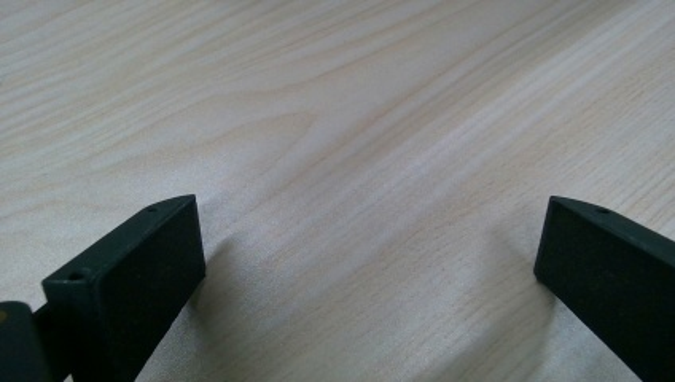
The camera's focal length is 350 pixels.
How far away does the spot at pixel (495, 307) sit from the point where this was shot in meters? 0.133 m.
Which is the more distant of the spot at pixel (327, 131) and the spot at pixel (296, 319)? The spot at pixel (327, 131).
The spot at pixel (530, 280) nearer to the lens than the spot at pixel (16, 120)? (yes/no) Yes.
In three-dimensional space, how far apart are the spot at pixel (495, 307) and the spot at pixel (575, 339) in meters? 0.026 m.
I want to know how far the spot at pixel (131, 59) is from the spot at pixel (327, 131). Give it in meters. 0.125 m.
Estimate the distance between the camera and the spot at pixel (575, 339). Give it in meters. 0.116 m.
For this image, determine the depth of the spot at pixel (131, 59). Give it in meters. 0.197 m.
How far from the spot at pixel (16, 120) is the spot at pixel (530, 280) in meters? 0.251 m.
